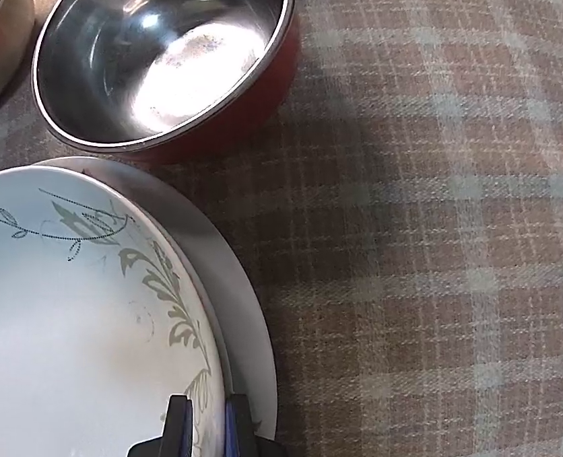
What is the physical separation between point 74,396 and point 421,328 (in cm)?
14.5

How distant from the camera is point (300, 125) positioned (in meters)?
0.179

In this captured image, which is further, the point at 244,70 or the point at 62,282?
the point at 244,70

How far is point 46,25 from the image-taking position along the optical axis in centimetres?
14.7

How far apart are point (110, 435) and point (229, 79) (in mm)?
160

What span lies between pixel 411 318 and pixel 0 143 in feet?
0.785

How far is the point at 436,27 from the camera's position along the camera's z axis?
180 mm

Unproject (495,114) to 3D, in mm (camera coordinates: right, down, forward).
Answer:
(100, -55, 169)

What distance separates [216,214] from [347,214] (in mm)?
55

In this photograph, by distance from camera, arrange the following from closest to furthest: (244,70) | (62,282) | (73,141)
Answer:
(73,141) → (62,282) → (244,70)

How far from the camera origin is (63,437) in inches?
5.60

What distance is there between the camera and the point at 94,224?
0.483ft

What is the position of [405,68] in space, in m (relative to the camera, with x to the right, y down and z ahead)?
(0.059, -0.075, 0.178)

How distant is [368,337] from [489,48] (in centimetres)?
15.2

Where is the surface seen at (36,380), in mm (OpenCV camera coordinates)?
(-106, 64, 149)

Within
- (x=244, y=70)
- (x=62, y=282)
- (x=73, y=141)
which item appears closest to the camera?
(x=73, y=141)

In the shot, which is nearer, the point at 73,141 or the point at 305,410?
the point at 73,141

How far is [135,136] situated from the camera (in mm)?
166

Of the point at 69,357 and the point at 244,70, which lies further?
the point at 244,70

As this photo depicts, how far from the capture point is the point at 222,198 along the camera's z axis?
0.177 metres

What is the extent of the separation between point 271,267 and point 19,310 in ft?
0.372

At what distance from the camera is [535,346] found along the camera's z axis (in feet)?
0.482

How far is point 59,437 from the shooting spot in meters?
0.143
